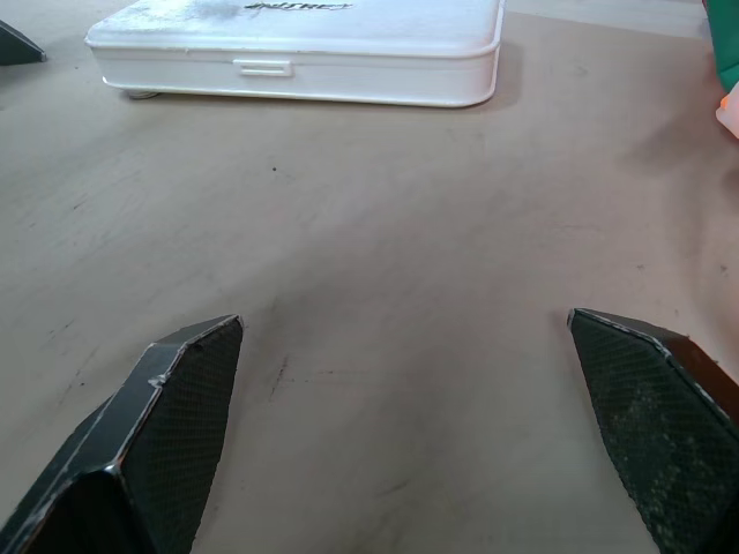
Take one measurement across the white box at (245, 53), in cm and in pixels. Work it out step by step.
Real size ≈ 17.4 cm
Endpoints: (92, 53), (499, 53)
Size in pixels = 499 - 92 = 407 px
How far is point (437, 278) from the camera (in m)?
0.13
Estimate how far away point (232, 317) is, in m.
0.09
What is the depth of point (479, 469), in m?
0.09
